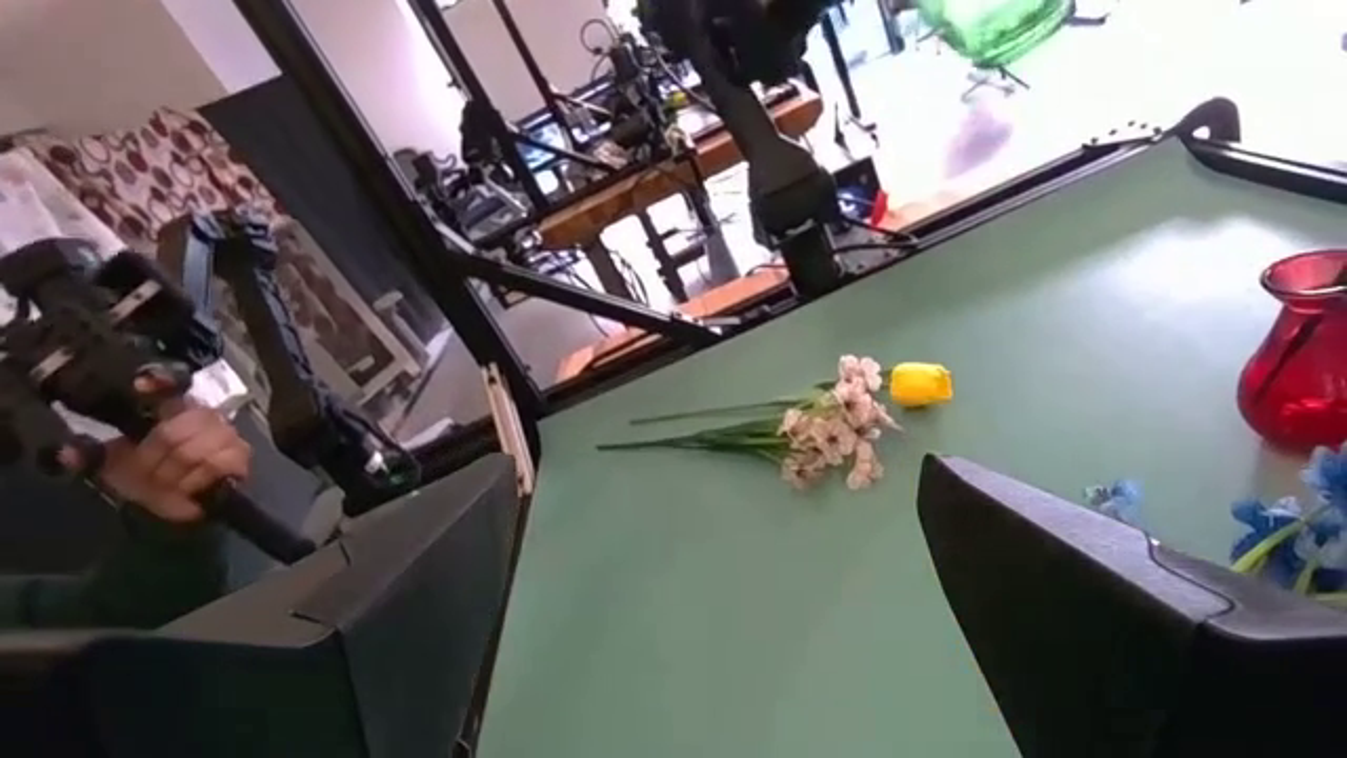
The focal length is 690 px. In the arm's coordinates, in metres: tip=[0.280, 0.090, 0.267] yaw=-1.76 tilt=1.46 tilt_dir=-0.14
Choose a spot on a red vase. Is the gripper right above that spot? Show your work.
Red vase: pixel (1293, 380)
Going straight down, the gripper lands: below the picture
Offset right in the picture ≈ 0.241 m
Offset up in the picture ≈ 0.228 m
Picture right, in the arm's axes = (cos(yaw), sin(yaw)) = (cos(-1.76), sin(-1.76)) = (-0.188, -0.982)
Picture up, in the arm's axes = (-sin(yaw), cos(yaw)) = (0.982, -0.188)
Move = offset right × picture right + offset up × picture up = 0.241 × (-0.188, -0.982) + 0.228 × (0.982, -0.188) = (0.179, -0.280) m
New position = tip + move = (0.280, 0.090) + (0.179, -0.280) = (0.459, -0.190) m
Distance to move = √(0.179² + (-0.280)²) = 0.332 m
Lined up (within 0.02 m)? 0.332 ≥ 0.02, so no
